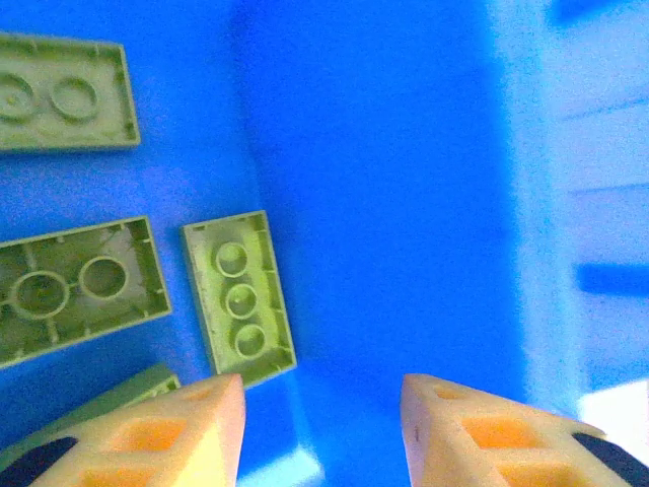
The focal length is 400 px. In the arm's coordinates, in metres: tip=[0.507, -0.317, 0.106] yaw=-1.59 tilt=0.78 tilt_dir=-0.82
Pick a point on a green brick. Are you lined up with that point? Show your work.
Green brick: pixel (230, 256)
Spot straight below the gripper: (214, 347)
Gap right in the picture ≈ 0.006 m
Gap up in the picture ≈ 0.034 m
Picture right, in the arm's axes = (cos(yaw), sin(yaw)) = (cos(-1.59), sin(-1.59)) = (-0.019, -1.000)
Picture up, in the arm's axes = (-sin(yaw), cos(yaw)) = (1.000, -0.019)
Move = gap right × picture right + gap up × picture up = 0.006 × (-0.019, -1.000) + 0.034 × (1.000, -0.019) = (0.034, -0.007) m
Goal = tip + move = (0.507, -0.317) + (0.034, -0.007) = (0.541, -0.324) m
Distance to move = √(0.034² + (-0.007)²) = 0.035 m
Lined up (within 0.02 m)? 0.035 ≥ 0.02, so no
